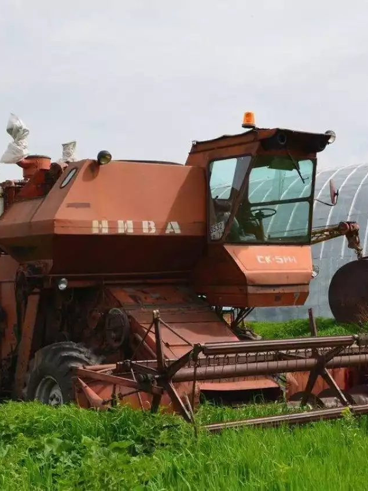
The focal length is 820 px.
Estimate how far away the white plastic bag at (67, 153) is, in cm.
1076.6
